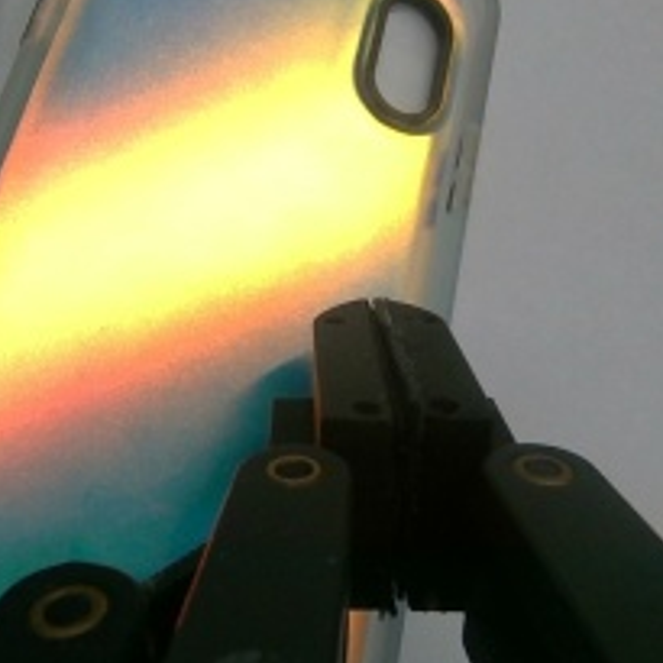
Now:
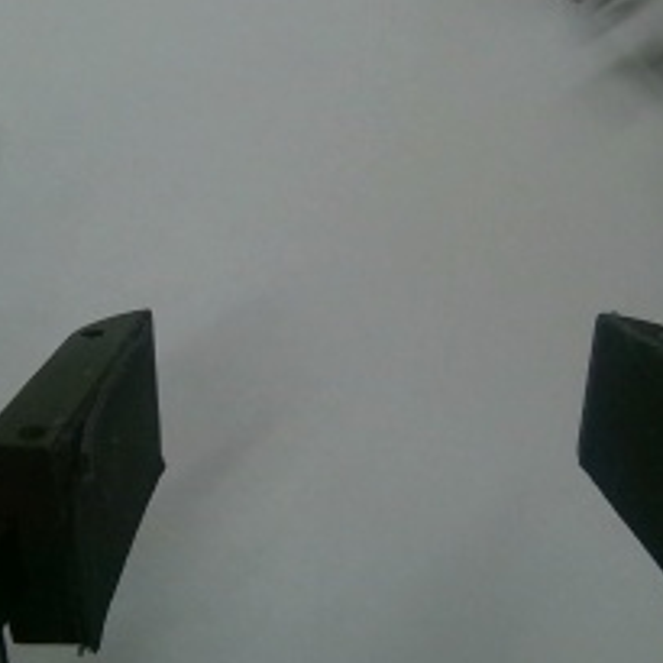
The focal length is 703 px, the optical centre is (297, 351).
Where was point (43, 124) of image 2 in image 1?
[531, 58]
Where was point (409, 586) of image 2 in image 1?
out of view
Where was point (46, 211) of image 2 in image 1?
[530, 179]
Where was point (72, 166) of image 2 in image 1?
[557, 122]
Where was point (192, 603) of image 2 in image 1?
out of view
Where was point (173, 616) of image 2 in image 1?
out of view
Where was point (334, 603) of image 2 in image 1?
out of view
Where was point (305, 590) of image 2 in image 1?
out of view
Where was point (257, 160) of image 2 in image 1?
out of view
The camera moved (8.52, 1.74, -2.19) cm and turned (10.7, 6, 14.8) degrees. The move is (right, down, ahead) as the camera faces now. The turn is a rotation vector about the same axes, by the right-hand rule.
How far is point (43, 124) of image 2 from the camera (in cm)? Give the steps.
Same point in image 1: (531, 58)
Lens distortion: small
Without the rotation = (531, 58) rotated by (-10.7, -6, -14.8) degrees = (382, 170)
Shift in x = 382 − 43 = 339 px
Pixels from centre = 382 − 297 = 85 px
Depth = (focal length × move right − pixels from centre × move ahead) / shift = (703 × 8.52 − 85 × (-2.19)) / 339 = (5989.56 − (-186.15)) / 339 = 6175.71 / 339 = 18.2 cm
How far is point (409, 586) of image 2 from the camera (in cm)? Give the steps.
Same point in image 1: out of view, so can't triangulate
Estimated depth ≈ 16.1 cm
